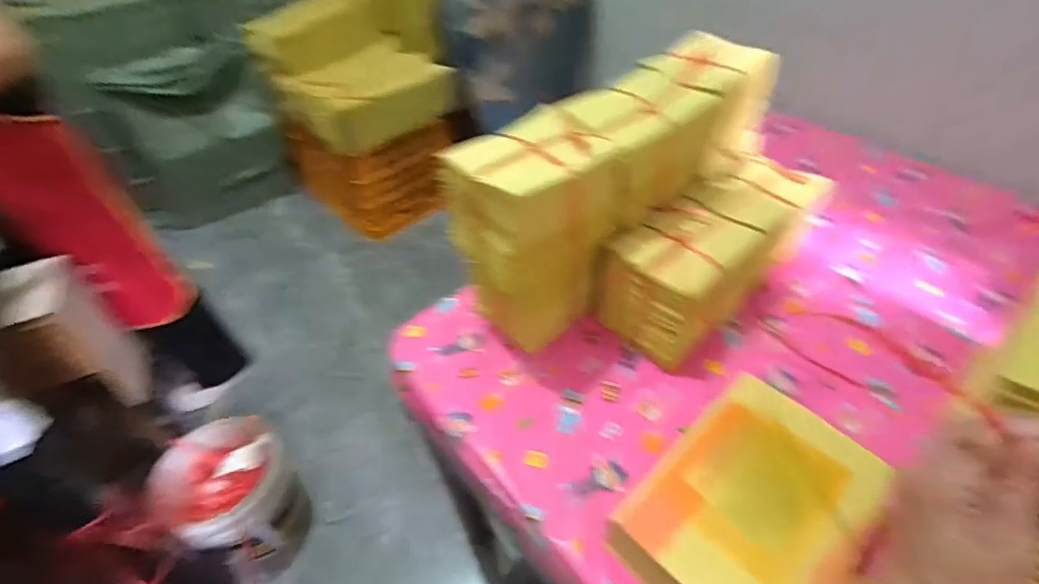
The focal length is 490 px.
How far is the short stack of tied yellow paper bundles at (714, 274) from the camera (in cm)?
68.0
